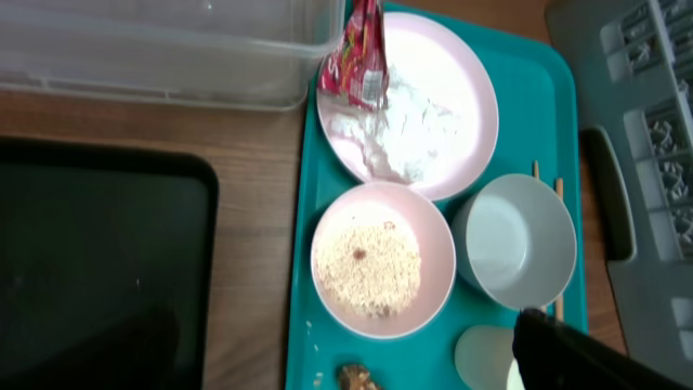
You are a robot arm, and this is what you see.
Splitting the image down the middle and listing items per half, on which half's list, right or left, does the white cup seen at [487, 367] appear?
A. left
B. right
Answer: B
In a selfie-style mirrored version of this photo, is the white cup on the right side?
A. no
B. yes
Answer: A
